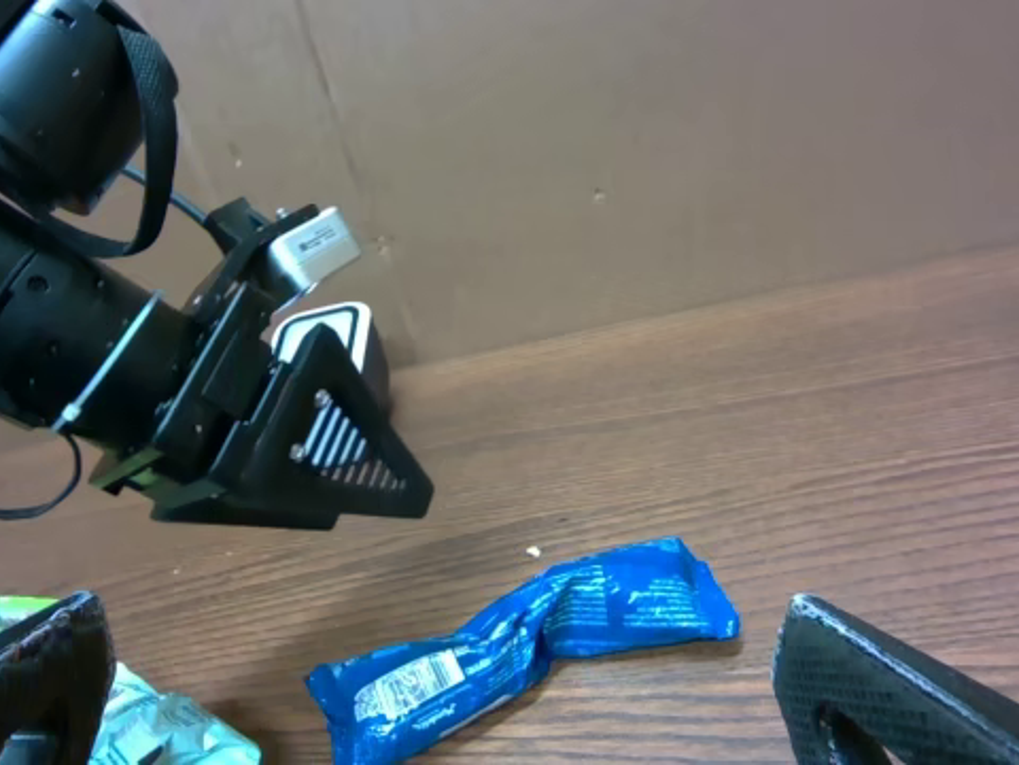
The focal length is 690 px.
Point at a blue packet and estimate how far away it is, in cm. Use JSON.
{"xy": [627, 598], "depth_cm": 29.9}
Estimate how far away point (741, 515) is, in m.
0.36
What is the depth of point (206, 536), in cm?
49.7
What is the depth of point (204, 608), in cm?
42.1
